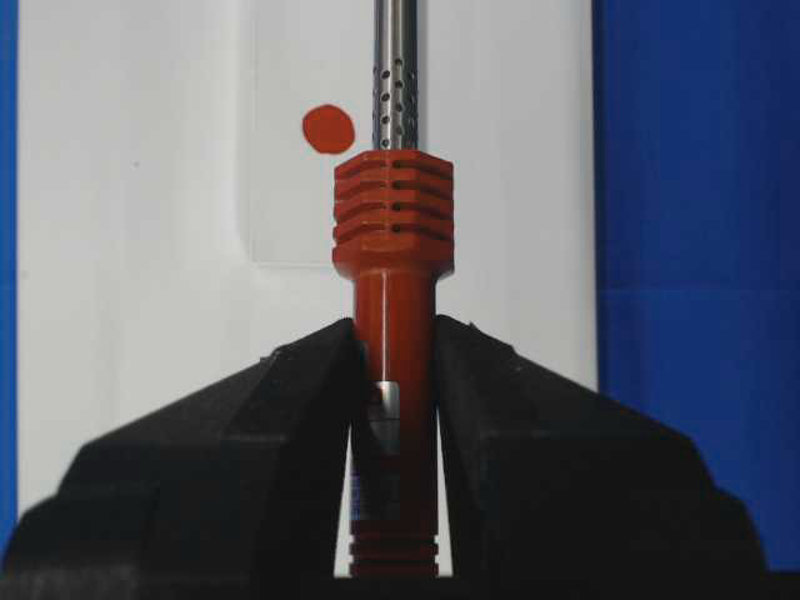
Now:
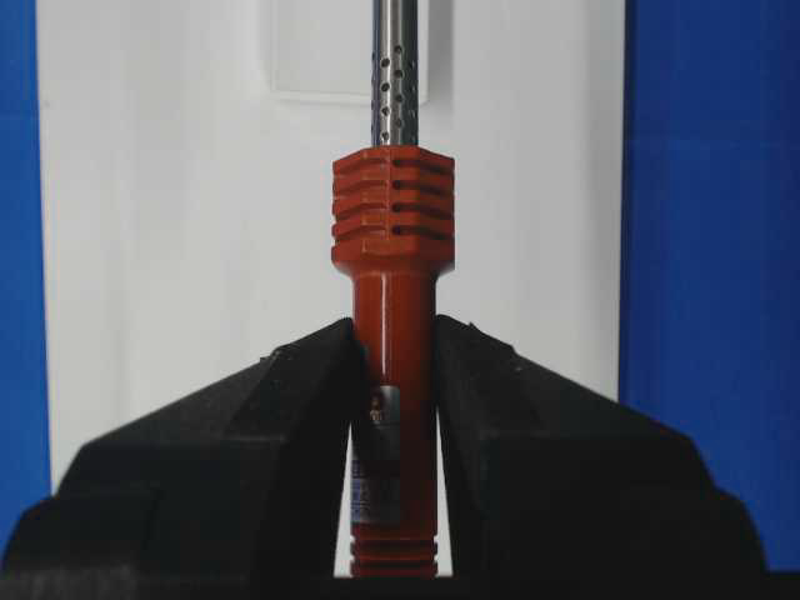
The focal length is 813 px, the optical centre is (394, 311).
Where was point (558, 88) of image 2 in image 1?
[532, 244]
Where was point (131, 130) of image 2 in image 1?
[110, 295]
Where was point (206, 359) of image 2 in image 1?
hidden
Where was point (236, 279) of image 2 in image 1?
hidden
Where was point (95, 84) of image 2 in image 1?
[75, 251]
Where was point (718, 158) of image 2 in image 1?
[692, 307]
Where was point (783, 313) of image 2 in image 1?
[763, 458]
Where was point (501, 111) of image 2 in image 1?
[477, 268]
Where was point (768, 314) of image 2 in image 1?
[748, 460]
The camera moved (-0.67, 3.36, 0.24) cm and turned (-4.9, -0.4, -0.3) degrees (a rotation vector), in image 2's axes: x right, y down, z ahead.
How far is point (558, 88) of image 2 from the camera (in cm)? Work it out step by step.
Match in image 1: (532, 244)
Lens distortion: small
Without the rotation = (532, 244) rotated by (4.9, 0.4, 0.3) degrees = (540, 174)
Disparity in y = 174 - 88 = 86 px
Pixels from centre = 174 - 311 = -137 px
Depth = (focal length · move down - pixels from centre · move ahead) / disparity = (813 · 3.36 - (-137) · 0.24) / 86 = (2731.68 - (-32.88)) / 86 = 2764.56 / 86 = 32.1 cm
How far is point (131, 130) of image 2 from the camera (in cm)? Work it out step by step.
Match in image 1: (110, 295)
Lens distortion: small
Without the rotation = (110, 295) rotated by (4.9, 0.4, 0.3) degrees = (115, 224)
Disparity in y = 224 - 130 = 94 px
Pixels from centre = 224 - 311 = -87 px
Depth = (focal length · move down - pixels from centre · move ahead) / disparity = (813 · 3.36 - (-87) · 0.24) / 94 = (2731.68 - (-20.88)) / 94 = 2752.56 / 94 = 29.3 cm
